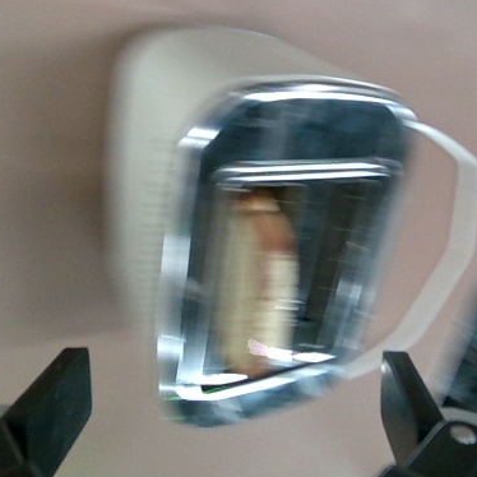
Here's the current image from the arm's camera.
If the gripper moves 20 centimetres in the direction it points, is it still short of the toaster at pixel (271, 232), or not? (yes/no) no
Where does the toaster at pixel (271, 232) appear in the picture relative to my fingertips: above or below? above
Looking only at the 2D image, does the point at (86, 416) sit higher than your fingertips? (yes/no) no
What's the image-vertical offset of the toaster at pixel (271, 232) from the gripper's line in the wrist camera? up by 1.8 centimetres
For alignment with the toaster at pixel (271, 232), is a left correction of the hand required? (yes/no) no
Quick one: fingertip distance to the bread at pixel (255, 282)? 12.4 centimetres
